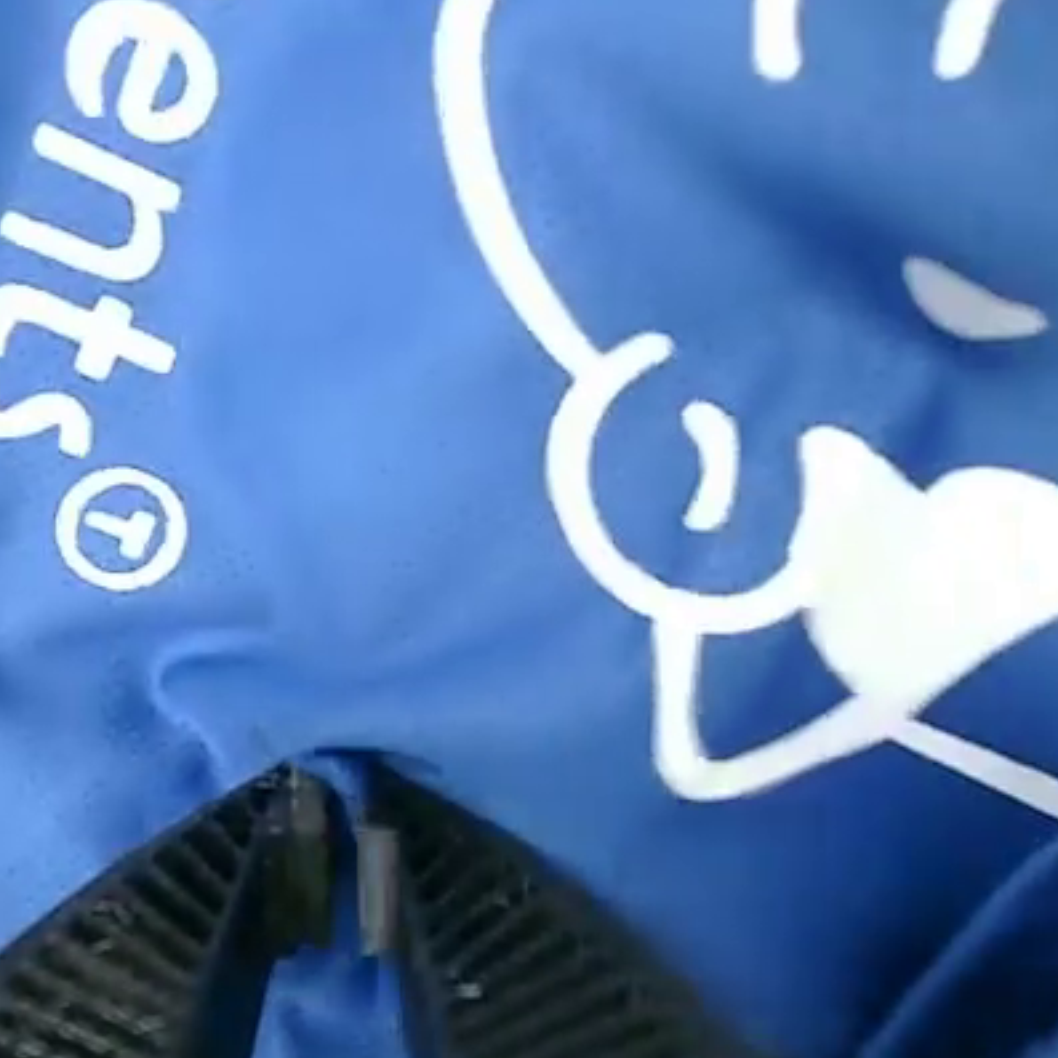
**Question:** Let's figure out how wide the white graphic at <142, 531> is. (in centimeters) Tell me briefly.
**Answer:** 1.6 cm, roughly.

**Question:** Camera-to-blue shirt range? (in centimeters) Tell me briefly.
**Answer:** Looks like 13.3 cm.

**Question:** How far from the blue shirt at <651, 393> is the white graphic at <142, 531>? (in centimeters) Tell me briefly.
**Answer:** The distance is about 6.0 cm.

